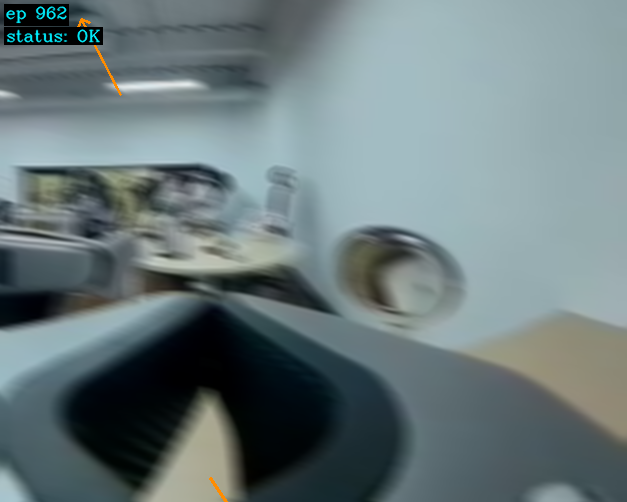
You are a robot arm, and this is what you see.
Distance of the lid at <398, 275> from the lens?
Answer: It's about 0.40 meters away.
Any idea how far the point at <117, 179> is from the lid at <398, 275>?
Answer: Somewhere around 4.53 meters.
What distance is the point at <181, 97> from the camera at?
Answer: Close to 3.71 meters.
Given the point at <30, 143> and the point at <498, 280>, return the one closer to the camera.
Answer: Should be the point at <498, 280>.
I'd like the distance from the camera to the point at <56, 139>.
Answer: 3.51 meters or so.
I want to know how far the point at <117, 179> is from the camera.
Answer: I'd estimate 3.94 meters.
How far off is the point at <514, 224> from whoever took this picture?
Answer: Estimated at 1.03 meters.
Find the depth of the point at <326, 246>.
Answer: The depth is 2.63 meters.
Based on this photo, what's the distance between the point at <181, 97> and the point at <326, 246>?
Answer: Roughly 2.77 meters in a straight line.
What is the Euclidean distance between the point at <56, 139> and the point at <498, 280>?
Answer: Somewhere around 4.90 meters.
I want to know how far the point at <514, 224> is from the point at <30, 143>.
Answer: I get 5.20 meters.
